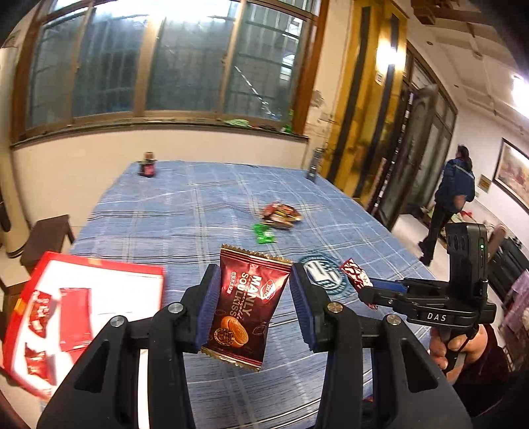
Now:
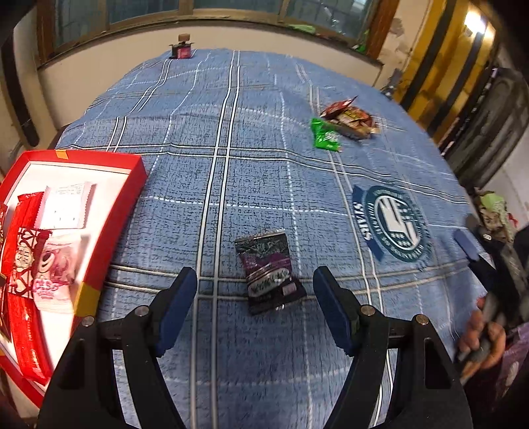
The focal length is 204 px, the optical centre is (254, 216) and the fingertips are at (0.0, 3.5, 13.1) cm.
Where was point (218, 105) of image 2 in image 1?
[192, 226]
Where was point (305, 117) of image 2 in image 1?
[249, 224]
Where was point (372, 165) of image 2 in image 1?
[299, 243]
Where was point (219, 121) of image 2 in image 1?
[195, 237]
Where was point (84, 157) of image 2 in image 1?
[117, 266]
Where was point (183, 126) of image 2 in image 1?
[174, 244]
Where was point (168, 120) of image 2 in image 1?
[162, 239]
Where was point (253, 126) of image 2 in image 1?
[217, 238]
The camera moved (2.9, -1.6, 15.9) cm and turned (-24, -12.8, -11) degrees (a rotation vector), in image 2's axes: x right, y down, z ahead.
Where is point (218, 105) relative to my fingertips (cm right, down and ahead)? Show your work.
Match in image 1: (192, 226)
Lens distortion: significant, but it mostly cancels in the depth
With the camera's turn undone = (192, 226) rotated by (24, 12.8, 11) degrees = (245, 130)
Parallax in x = 245 - 218 = 27 px
Pixels from centre = 245 - 254 = -9 px
Depth = (focal length * move right - pixels from centre * move ahead) / parallax = (204 * 2.9 - (-9) * 15.9) / 27 = (591.6 - (-143.1)) / 27 = 734.7 / 27 = 27.2 cm
Right of the camera ≈ -5.5 cm
Down from the camera ≈ -16.8 cm
Offset = (right, down, depth) - fingertips = (-5.5, -16.8, 27.2) - (0.0, 3.5, 13.1) = (-5.5, -20.3, 14.1) cm
Between the fingers? no
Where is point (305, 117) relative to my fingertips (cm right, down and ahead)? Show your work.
Match in image 1: (249, 224)
Lens distortion: too large to triangulate
Estimated depth ≈ 28.8 cm
Right of the camera ≈ 7.9 cm
Down from the camera ≈ -15.6 cm
Offset = (right, down, depth) - fingertips = (7.9, -15.6, 28.8) - (0.0, 3.5, 13.1) = (7.9, -19.1, 15.7) cm
Between the fingers? no
